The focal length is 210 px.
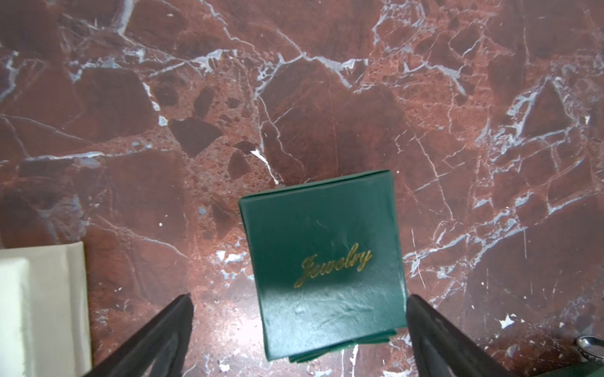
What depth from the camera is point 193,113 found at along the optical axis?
138 millimetres

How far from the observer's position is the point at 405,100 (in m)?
0.15

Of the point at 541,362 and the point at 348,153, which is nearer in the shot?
the point at 348,153

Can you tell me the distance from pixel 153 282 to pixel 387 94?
0.20 m

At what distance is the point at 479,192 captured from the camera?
0.535 feet

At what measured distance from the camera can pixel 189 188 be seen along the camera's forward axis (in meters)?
0.14

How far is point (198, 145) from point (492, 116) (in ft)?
0.71

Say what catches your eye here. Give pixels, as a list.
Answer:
- small silvery ring (590, 347)

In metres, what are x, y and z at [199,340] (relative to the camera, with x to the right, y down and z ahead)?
(-0.068, 0.097, 0.143)

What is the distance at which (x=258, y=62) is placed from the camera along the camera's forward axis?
141mm

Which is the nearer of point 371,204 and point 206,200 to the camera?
point 371,204

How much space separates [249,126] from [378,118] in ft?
0.30

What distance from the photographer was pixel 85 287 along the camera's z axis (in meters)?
0.13

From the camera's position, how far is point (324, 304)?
4.55 inches

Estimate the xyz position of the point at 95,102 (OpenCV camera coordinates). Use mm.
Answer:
(-127, -49, 131)

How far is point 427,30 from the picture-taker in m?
0.15

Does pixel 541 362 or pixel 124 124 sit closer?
pixel 124 124

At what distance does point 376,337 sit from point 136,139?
0.18m
